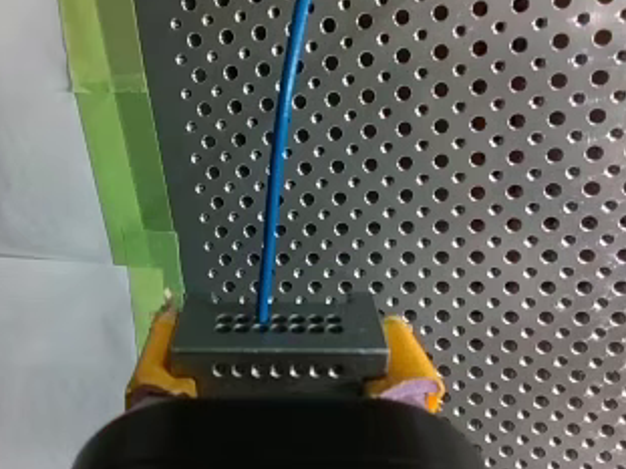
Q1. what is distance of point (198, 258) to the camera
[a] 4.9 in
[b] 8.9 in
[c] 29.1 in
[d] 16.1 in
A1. [d] 16.1 in

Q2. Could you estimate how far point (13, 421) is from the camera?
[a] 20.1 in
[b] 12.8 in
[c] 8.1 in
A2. [a] 20.1 in

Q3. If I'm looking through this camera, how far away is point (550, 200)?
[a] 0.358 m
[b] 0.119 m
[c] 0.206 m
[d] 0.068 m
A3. [a] 0.358 m

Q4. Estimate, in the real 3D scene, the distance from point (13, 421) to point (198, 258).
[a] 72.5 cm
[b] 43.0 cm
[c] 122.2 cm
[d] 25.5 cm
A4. [d] 25.5 cm

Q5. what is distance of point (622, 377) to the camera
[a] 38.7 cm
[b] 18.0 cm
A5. [a] 38.7 cm

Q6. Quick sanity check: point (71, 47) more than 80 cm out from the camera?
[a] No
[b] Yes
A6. [a] No

